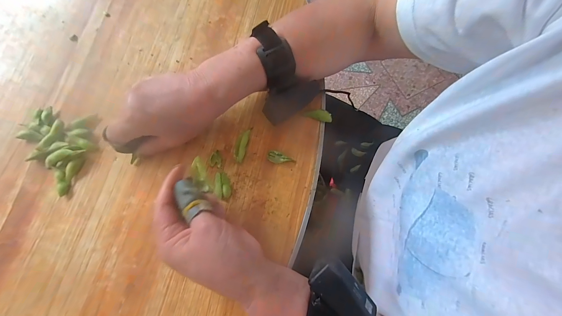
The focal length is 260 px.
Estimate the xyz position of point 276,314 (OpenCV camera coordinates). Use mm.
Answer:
(-4, 139, 226)

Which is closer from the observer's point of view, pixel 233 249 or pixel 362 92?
pixel 233 249

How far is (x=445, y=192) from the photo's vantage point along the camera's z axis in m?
0.236

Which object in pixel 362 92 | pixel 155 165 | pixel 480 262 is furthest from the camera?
pixel 362 92

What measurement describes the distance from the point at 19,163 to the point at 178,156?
186mm

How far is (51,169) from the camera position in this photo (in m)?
0.301

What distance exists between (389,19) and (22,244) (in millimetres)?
474

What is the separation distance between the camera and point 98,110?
32.2 cm

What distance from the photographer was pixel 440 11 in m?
0.223

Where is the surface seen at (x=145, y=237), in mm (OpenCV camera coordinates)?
(-153, 90, 289)

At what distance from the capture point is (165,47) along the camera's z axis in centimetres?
35.1

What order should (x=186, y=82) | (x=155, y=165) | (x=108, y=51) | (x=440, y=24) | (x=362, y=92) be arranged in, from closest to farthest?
(x=440, y=24)
(x=186, y=82)
(x=155, y=165)
(x=108, y=51)
(x=362, y=92)

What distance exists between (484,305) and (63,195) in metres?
0.416

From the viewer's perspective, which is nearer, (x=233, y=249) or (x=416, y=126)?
(x=233, y=249)

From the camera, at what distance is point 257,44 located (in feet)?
0.900

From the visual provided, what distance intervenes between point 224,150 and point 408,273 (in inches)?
9.43

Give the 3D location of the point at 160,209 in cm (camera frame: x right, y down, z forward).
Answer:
(-11.1, 4.8, 23.6)

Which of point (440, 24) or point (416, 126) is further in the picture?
point (416, 126)

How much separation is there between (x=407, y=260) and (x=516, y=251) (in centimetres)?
10.0

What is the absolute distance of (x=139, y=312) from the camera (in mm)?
268

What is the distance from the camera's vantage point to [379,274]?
31.9cm

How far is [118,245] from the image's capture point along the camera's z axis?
0.286 meters

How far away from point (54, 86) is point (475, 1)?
466 millimetres
